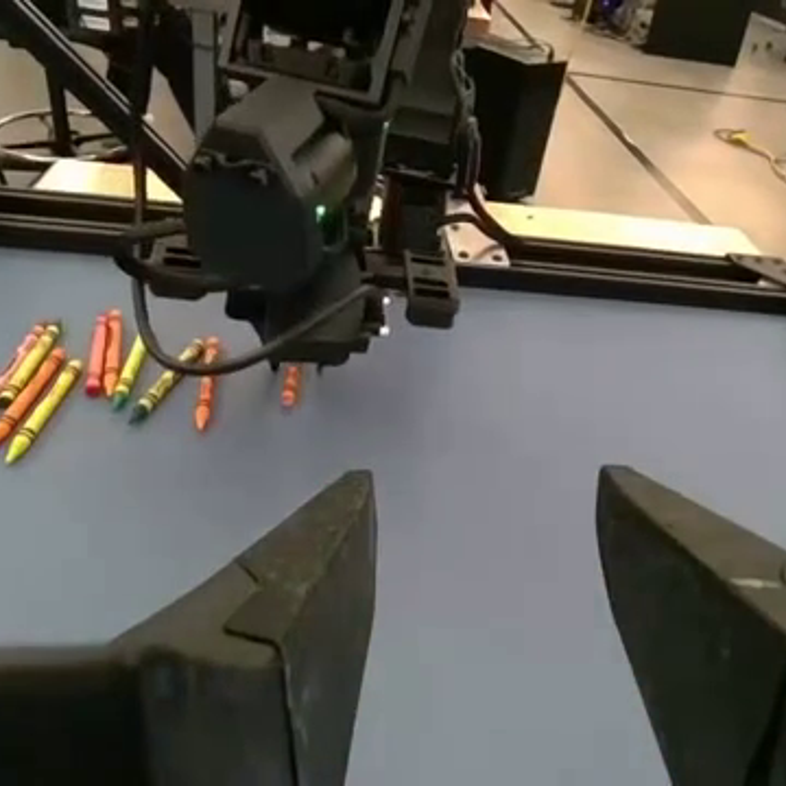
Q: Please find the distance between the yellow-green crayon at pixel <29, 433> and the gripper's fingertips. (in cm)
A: Estimated at 36.6 cm.
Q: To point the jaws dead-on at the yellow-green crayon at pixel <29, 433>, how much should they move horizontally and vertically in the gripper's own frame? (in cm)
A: Move 22.8 cm to the left and 10.8 cm down.
